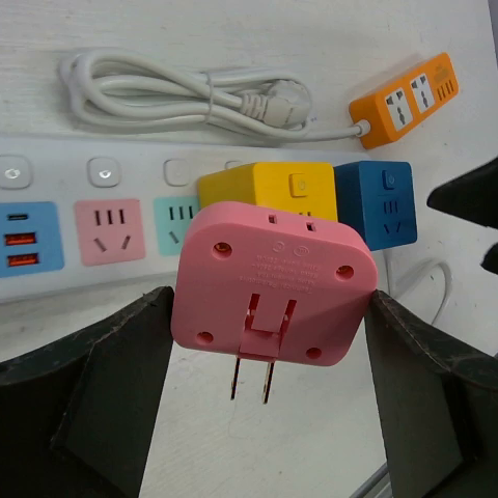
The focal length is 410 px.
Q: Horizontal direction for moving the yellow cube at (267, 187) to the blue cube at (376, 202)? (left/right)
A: right
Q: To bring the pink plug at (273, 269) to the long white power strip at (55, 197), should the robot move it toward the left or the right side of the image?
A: left
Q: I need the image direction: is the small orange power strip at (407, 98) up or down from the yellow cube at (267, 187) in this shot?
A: up
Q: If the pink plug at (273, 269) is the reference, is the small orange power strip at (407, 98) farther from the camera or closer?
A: farther
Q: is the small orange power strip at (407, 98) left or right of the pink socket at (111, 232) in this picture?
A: right
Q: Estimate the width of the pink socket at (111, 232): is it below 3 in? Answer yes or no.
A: yes
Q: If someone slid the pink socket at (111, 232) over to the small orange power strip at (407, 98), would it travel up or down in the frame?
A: up
